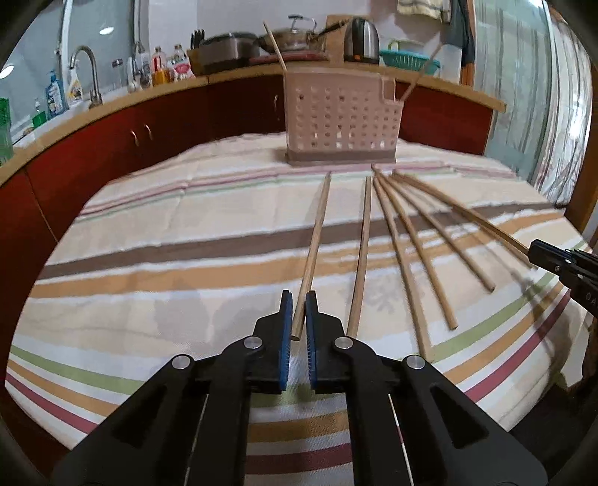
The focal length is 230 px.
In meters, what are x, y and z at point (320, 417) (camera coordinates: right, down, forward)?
(0.011, 0.094, 0.097)

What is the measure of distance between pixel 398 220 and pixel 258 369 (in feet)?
0.684

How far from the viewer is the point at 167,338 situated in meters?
0.131

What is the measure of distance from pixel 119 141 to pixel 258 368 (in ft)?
2.457

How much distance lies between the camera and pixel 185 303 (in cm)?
15.4

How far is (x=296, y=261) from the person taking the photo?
18.6 cm

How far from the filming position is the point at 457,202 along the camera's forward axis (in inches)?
9.89

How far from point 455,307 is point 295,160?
0.929 feet

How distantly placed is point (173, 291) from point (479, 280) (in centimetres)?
26.3

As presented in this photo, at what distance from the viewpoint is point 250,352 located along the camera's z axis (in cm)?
7.0

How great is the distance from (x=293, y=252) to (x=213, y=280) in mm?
71

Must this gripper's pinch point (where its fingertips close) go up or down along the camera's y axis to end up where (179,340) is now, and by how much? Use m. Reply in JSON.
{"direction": "down", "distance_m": 0.032}

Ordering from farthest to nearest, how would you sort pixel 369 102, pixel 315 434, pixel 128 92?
1. pixel 128 92
2. pixel 369 102
3. pixel 315 434

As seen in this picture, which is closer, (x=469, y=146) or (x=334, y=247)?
(x=334, y=247)

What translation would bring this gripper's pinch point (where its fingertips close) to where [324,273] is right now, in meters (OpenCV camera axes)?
(0.020, -0.010, 0.045)

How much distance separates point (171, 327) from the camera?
13.8 cm

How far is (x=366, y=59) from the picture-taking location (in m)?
0.636

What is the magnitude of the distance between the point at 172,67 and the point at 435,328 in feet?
4.439

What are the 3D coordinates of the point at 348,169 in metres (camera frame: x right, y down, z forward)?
(0.072, -0.106, 0.321)

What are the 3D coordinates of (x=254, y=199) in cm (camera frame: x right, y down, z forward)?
(-5.2, -4.9, 26.1)

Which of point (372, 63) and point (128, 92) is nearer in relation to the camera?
point (372, 63)

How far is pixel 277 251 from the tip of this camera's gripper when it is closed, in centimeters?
7.3

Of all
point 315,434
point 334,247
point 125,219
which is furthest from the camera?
point 125,219

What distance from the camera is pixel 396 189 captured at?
0.896 ft

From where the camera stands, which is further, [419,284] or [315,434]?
[419,284]

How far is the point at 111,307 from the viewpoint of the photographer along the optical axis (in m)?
0.144

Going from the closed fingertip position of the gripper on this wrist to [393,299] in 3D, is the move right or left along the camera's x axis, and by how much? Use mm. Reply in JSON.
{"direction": "right", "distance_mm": 69}
